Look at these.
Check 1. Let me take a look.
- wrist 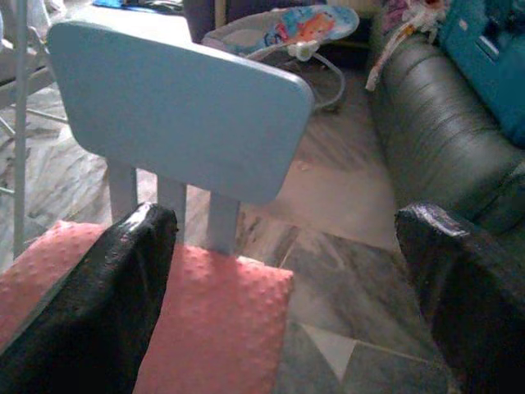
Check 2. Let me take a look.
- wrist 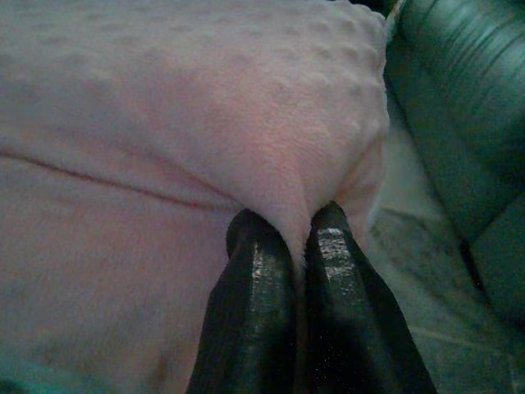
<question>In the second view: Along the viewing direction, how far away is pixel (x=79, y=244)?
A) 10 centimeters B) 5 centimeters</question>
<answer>A</answer>
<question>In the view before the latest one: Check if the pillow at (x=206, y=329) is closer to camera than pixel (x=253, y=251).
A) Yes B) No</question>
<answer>A</answer>
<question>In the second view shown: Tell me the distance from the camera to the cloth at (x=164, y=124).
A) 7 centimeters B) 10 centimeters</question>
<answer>B</answer>
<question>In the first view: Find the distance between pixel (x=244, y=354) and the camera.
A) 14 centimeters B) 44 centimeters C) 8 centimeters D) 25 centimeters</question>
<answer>B</answer>
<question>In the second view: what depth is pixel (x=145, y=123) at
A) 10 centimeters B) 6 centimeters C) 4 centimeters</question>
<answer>A</answer>
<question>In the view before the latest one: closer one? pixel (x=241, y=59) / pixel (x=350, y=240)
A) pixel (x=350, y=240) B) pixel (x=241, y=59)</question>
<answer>B</answer>
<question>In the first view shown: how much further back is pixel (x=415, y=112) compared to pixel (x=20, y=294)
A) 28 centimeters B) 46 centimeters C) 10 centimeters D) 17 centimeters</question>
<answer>B</answer>
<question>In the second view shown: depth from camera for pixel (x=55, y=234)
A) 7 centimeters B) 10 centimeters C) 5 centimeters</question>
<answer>B</answer>
